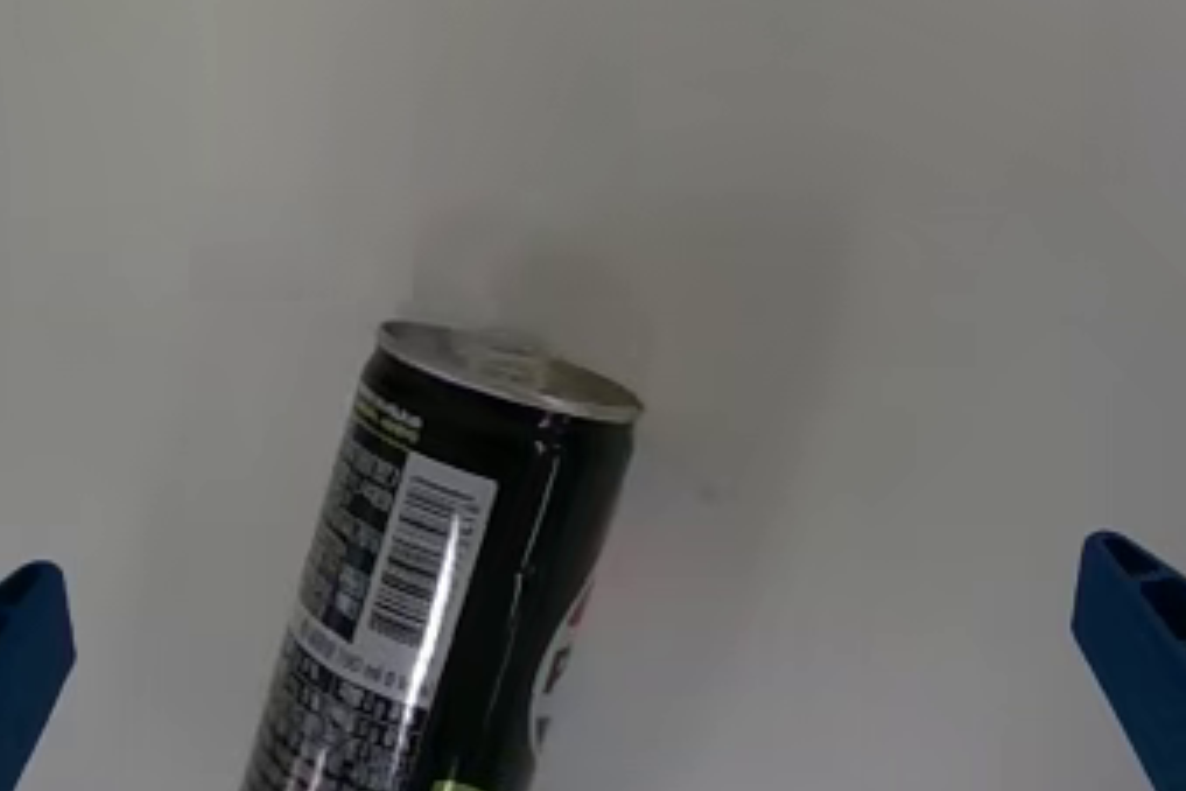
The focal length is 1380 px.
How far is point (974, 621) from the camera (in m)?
0.261
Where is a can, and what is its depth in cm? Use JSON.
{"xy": [435, 642], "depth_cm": 23.0}
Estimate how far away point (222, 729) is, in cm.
29.1
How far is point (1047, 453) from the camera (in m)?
0.259
